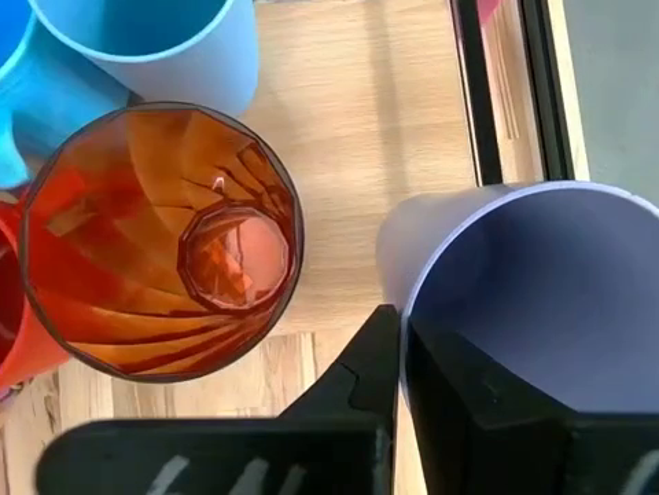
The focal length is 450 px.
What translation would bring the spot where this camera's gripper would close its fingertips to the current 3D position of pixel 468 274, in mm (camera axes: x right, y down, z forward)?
(40, -7, 77)

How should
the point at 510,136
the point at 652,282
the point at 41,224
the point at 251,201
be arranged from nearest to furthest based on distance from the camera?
1. the point at 652,282
2. the point at 41,224
3. the point at 251,201
4. the point at 510,136

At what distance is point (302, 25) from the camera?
0.272 m

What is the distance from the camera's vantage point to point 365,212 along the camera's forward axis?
10.25 inches

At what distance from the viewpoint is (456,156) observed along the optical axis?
26.3cm

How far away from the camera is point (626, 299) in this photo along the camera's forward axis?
0.120 m

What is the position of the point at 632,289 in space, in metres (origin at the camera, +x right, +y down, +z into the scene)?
(0.084, 0.012, 0.117)

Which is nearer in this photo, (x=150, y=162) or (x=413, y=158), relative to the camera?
(x=150, y=162)

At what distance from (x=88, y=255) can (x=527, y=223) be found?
16.0cm

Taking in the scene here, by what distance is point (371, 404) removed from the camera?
61 millimetres

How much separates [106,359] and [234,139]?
0.274ft

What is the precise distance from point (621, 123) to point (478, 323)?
1.456 m

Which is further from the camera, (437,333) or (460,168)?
(460,168)

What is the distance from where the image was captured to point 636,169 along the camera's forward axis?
1280mm

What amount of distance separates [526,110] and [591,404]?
1.191 ft

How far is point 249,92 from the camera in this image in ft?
0.809

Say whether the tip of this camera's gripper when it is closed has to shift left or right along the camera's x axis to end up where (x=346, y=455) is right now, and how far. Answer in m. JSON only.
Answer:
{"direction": "left", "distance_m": 0.017}

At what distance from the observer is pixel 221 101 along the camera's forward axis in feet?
0.738

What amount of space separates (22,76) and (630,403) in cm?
23.5

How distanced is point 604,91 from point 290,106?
1.409m

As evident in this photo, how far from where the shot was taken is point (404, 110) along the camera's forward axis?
10.46 inches

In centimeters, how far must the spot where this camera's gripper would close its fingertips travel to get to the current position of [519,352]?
6.6

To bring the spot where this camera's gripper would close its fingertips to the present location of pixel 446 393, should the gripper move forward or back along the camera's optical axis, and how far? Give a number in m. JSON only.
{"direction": "back", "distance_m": 0.040}

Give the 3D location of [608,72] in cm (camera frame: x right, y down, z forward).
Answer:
(86.6, -54.3, 130.9)

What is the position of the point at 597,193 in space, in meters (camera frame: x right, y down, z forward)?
(0.063, -0.013, 0.099)

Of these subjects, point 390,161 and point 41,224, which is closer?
point 41,224

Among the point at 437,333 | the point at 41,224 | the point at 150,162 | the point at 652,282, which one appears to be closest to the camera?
the point at 437,333
